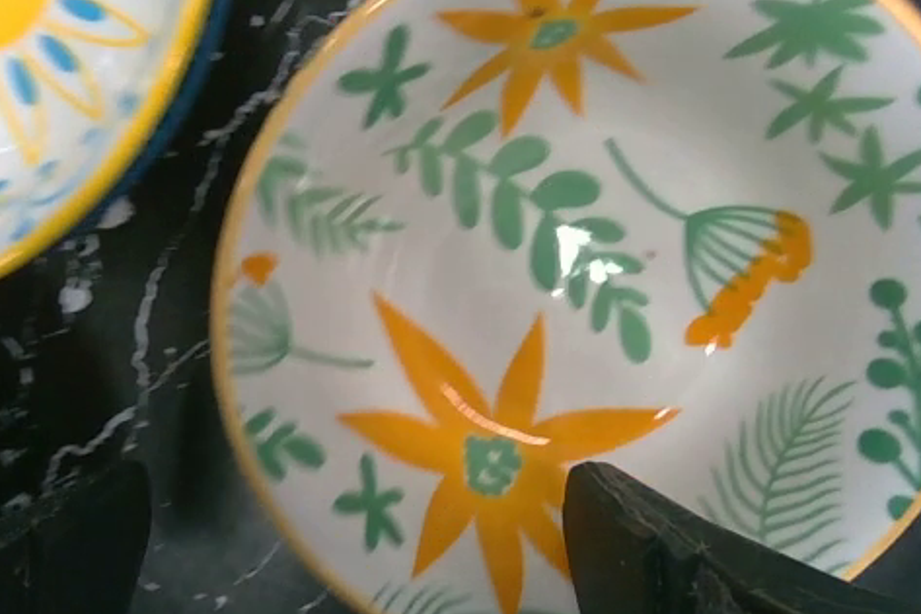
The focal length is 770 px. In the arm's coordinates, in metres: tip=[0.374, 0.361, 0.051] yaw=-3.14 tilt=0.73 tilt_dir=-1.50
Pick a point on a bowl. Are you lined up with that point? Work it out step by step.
Bowl: at (637, 191)
Where the gripper would land if lowered straight down: (356, 475)
Offset right in the image ≈ 0.056 m
Offset up in the image ≈ 0.056 m
Image right, in the arm's axes = (cos(yaw), sin(yaw)) = (cos(-3.14), sin(-3.14)) = (-1.000, -0.002)
Image up, in the arm's axes = (-sin(yaw), cos(yaw)) = (0.002, -1.000)
Move = offset right * image right + offset up * image up = 0.056 * (-1.000, -0.002) + 0.056 * (0.002, -1.000) = (-0.056, -0.056) m
Target = tip + move = (0.374, 0.361) + (-0.056, -0.056) = (0.318, 0.305) m
Length of the move = sqrt((-0.056)^2 + (-0.056)^2) = 0.079 m
Lined up (within 0.02 m)? 0.079 >= 0.02, so no
